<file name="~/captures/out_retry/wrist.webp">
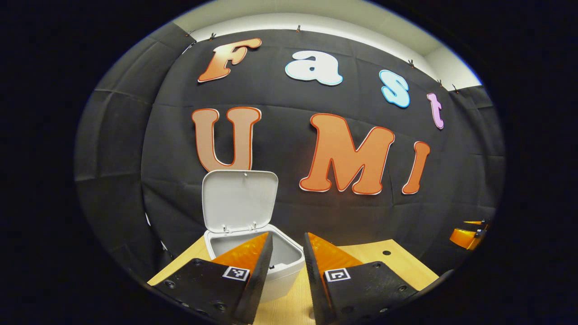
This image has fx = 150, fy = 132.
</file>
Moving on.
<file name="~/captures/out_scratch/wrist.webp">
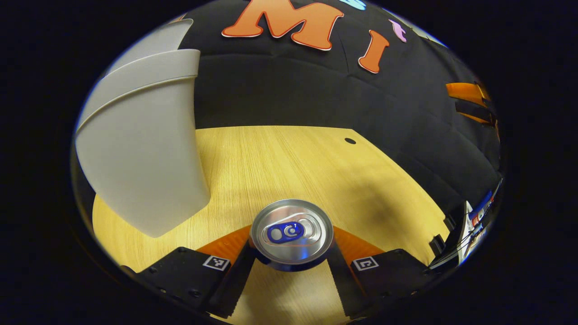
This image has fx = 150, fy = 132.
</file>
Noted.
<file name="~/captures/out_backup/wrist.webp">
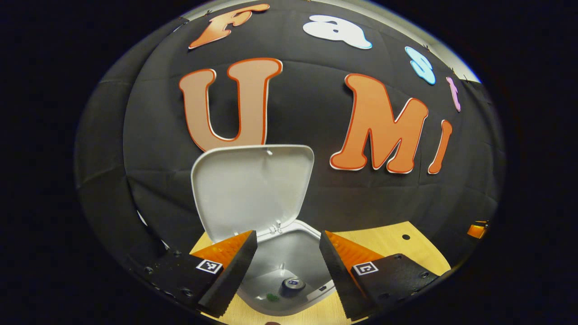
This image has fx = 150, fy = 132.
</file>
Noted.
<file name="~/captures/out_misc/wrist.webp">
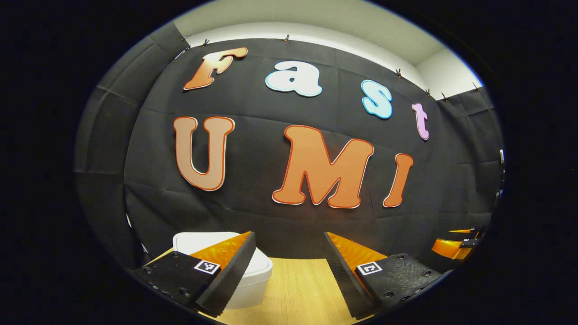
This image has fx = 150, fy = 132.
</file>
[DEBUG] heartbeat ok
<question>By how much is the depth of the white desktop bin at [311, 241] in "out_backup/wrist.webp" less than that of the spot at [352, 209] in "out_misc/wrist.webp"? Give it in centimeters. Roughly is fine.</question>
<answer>25 centimeters</answer>
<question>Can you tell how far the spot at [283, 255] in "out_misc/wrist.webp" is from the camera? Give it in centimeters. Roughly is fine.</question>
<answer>56 centimeters</answer>
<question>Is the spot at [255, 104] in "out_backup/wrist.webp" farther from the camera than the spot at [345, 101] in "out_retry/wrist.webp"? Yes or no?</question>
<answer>no</answer>
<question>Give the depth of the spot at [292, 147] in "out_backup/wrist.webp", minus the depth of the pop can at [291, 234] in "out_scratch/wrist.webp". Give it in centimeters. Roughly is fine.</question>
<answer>11 centimeters</answer>
